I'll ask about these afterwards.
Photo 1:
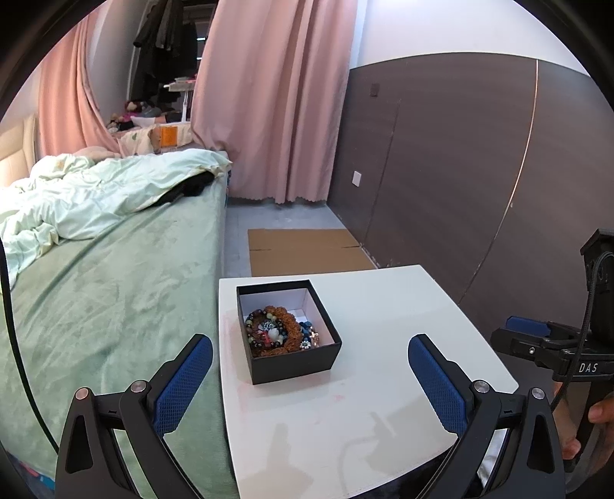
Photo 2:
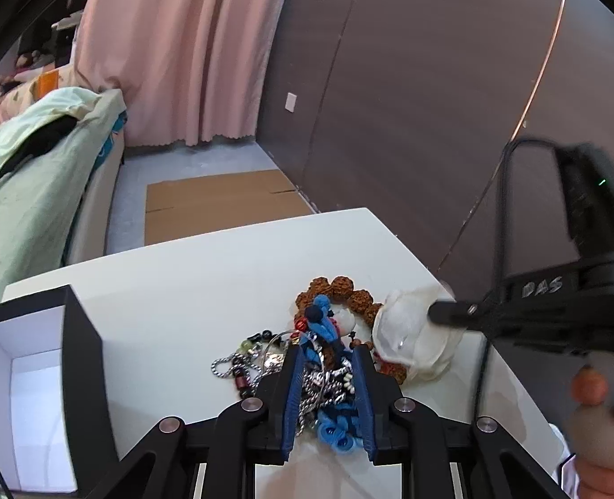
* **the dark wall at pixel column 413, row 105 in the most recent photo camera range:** 62.1 centimeters
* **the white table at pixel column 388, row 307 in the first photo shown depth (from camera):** 39.4 centimeters
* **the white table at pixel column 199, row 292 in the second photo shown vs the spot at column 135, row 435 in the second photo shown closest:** The spot at column 135, row 435 in the second photo shown
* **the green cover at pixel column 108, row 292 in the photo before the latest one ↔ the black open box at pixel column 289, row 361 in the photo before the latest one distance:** 34.9 centimeters
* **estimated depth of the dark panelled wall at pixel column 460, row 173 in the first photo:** 69.3 centimeters
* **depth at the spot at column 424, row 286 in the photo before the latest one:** 45.2 centimeters
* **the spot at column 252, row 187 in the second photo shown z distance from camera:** 120.8 centimeters
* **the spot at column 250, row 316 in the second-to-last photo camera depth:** 29.7 centimeters
